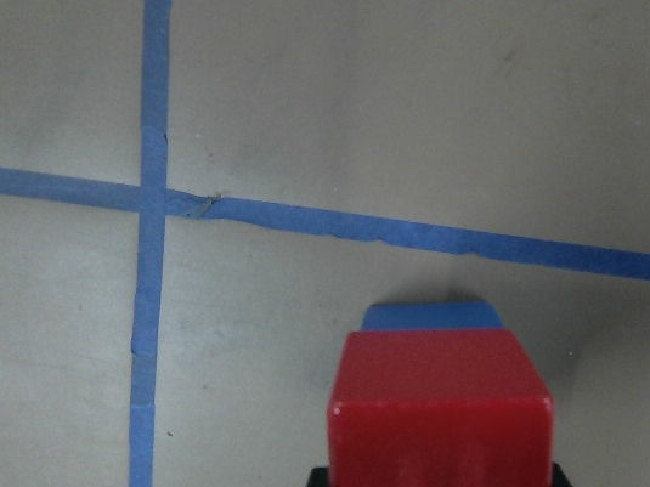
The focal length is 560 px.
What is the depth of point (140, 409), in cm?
23.3
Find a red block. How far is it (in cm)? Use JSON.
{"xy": [437, 449], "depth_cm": 12.7}
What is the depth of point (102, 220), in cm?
21.6
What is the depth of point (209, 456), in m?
0.236
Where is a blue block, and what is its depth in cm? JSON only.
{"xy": [431, 316], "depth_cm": 20.2}
